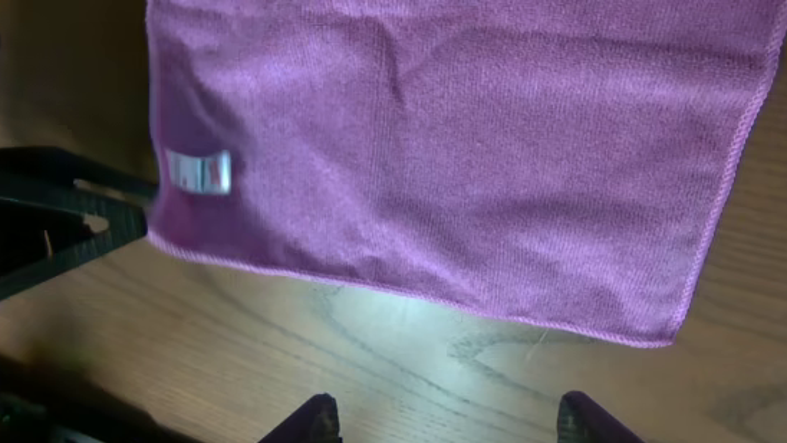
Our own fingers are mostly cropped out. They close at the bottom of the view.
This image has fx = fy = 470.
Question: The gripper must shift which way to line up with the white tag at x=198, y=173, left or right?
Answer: Left.

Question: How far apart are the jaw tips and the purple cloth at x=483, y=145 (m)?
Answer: 0.160 metres.

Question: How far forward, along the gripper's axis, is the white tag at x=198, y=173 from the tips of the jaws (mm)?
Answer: 192 millimetres.

